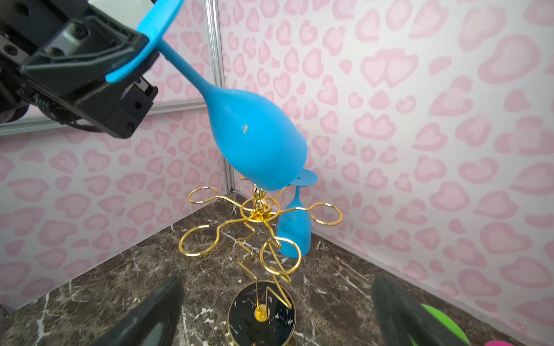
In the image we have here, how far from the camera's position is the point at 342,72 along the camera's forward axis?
0.525 m

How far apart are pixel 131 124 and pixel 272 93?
1.818ft

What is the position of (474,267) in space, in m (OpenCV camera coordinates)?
(0.473, 0.211, 0.467)

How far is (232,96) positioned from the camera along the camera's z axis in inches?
6.50

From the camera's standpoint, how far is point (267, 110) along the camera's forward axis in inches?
7.05

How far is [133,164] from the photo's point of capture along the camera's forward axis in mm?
650

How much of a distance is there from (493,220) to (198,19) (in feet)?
3.255

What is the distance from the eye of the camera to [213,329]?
43.4 cm

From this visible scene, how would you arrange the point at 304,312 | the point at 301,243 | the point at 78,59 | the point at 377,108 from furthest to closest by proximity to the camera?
the point at 377,108
the point at 304,312
the point at 301,243
the point at 78,59

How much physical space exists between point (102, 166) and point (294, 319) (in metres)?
0.670

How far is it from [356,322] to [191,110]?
81.3 centimetres

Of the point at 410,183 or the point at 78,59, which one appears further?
the point at 410,183

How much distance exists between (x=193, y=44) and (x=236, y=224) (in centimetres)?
63.0

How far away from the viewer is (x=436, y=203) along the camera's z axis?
47.8 cm

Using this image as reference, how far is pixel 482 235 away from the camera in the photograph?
44.2 cm

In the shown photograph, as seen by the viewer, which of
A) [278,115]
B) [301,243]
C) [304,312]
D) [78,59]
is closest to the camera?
[78,59]

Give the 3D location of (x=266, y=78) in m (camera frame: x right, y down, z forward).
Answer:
(-0.038, -0.306, 0.674)

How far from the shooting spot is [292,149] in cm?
19.5

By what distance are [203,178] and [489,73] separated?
909mm

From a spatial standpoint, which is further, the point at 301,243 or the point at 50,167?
the point at 50,167

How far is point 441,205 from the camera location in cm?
47.3

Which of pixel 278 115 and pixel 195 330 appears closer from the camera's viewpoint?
pixel 278 115

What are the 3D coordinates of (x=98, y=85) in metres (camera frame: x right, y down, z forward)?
(-0.127, -0.059, 0.138)
